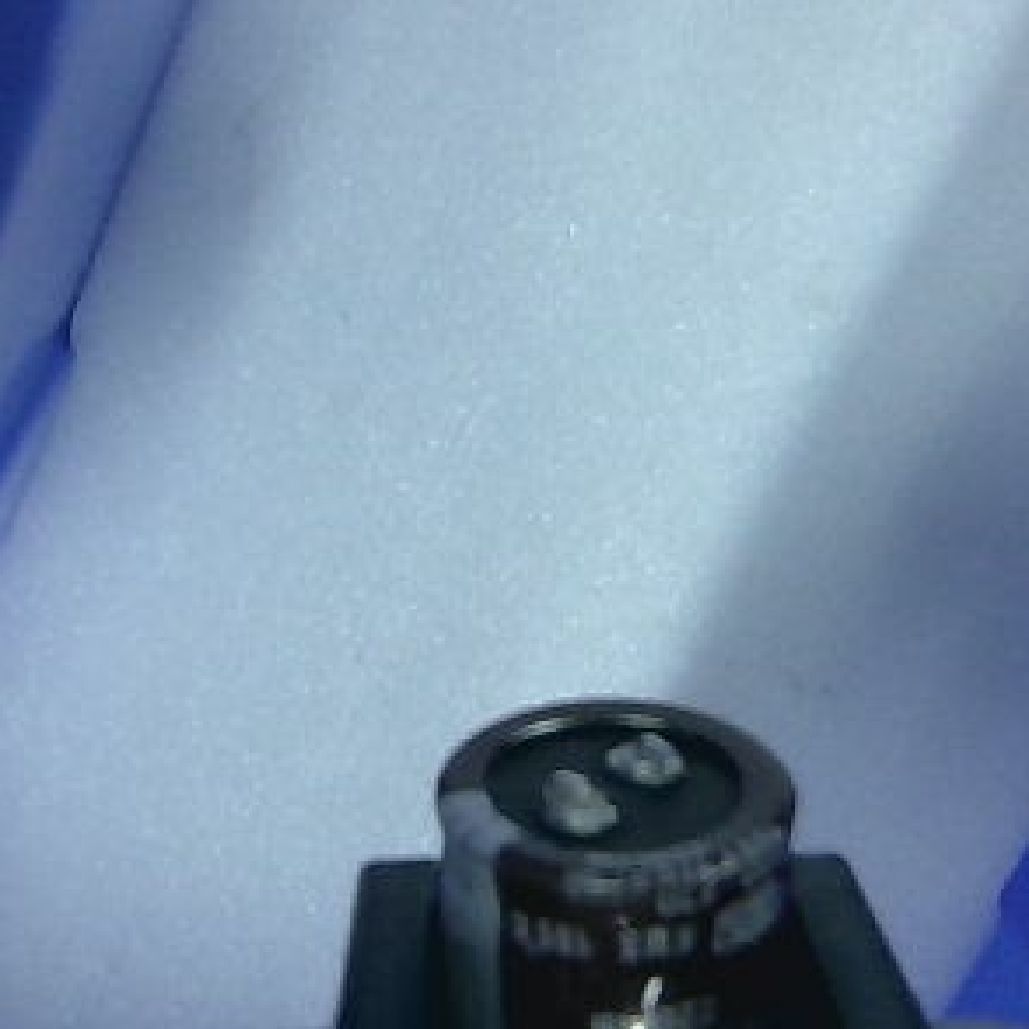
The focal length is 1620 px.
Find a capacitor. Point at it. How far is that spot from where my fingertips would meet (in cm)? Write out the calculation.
Where the fingertips would meet: pixel (603, 954), depth ≈ 16.0 cm
Capacitor: pixel (617, 831), depth ≈ 12.8 cm
Ahead = object depth - fingertip depth = 12.8 - 16.0 = -3.2 cm
Right of the fingertips ≈ -0.1 cm
Down from the fingertips ≈ -2.2 cm
Total distance = √(ahead² + right² + down²) = √((-3.2)² + (-0.1)² + (-2.2)²) = 3.9 cm
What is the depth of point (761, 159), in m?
0.251
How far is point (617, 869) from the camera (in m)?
0.123
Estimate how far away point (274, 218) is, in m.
0.247
